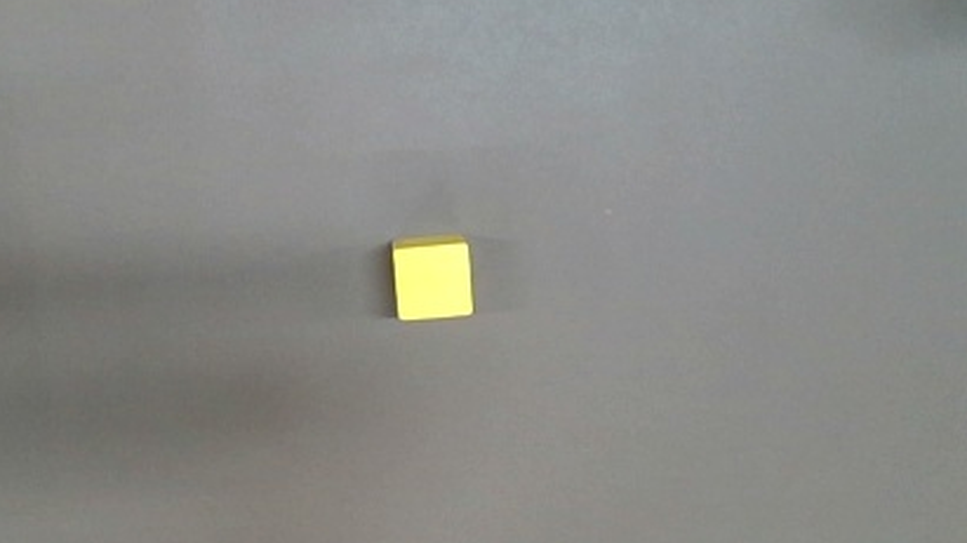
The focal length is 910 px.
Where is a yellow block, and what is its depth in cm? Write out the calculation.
Pixel: (434, 280)
Endpoints: (431, 236), (431, 320)
Apparent size = 320 - 236 = 84 px
True size ≈ 5.6 cm
Depth = focal length * true size / apparent size = 910 * 5.6 / 84 = 60.7 cm
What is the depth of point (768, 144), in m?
0.630
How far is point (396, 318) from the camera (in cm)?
65.6
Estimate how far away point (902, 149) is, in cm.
62.8
